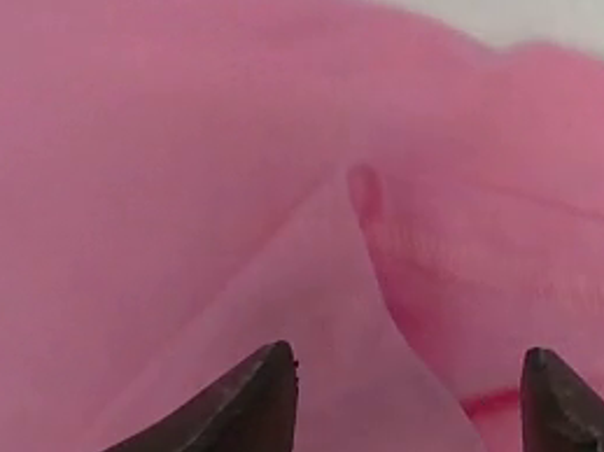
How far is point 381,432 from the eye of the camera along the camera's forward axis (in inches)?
7.93

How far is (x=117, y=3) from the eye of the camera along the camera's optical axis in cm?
21.8

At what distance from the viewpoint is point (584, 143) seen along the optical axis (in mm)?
207

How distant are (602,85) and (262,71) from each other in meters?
0.079

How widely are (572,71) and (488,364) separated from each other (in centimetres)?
7.1

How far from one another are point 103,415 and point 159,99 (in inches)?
2.87

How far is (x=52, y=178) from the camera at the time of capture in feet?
0.717

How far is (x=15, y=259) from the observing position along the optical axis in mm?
218

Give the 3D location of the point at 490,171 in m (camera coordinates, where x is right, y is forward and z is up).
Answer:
(0.044, 0.209, 0.013)

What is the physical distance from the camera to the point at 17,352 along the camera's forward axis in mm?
218

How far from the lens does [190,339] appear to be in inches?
8.33

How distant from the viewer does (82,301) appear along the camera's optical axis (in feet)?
0.712

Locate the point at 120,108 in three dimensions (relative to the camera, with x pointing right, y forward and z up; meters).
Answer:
(-0.040, 0.217, 0.026)

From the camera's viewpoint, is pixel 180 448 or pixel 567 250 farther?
pixel 567 250

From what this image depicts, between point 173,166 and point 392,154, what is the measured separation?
50 millimetres

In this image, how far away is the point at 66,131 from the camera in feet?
0.716

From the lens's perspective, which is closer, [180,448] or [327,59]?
[180,448]

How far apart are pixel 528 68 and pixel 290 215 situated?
0.212 ft

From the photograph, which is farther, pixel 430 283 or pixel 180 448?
pixel 430 283

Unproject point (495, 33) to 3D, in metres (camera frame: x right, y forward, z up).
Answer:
(0.045, 0.210, 0.045)

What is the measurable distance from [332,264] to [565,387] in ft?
0.311
